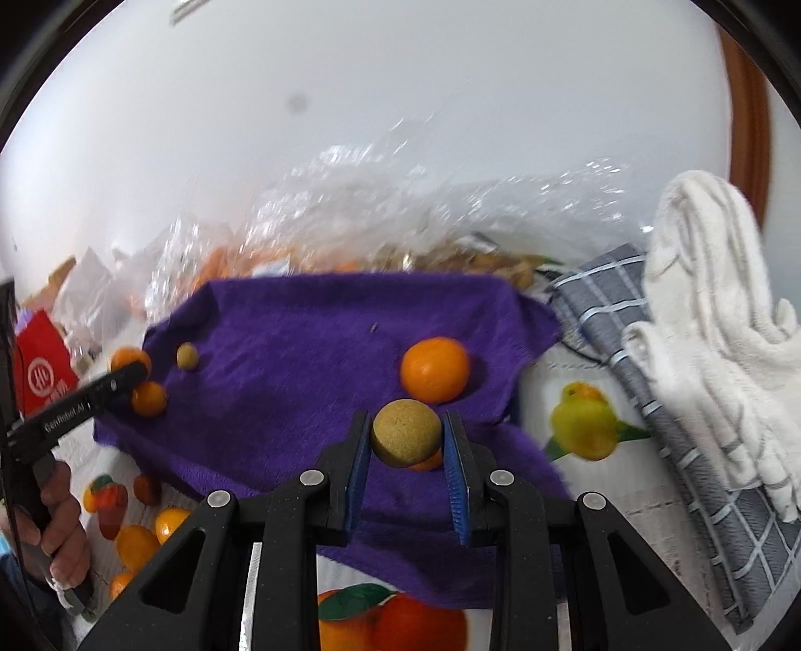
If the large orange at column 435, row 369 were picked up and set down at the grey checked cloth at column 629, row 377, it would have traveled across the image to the right.
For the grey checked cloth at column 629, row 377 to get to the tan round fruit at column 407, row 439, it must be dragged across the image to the left.
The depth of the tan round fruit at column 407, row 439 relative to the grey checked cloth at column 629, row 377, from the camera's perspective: closer.
